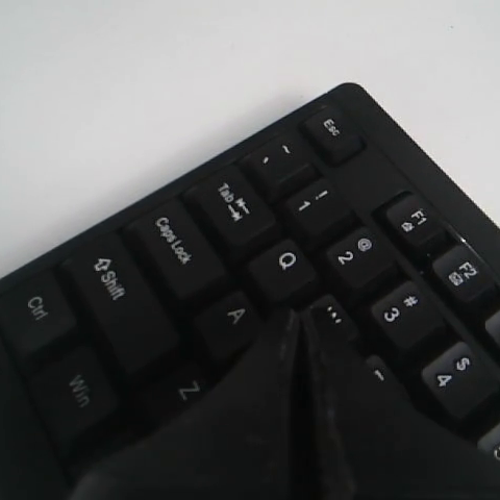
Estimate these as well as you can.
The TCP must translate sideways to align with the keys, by 34 mm to the left.
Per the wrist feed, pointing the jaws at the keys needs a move up.
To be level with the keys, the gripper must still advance 26 mm.
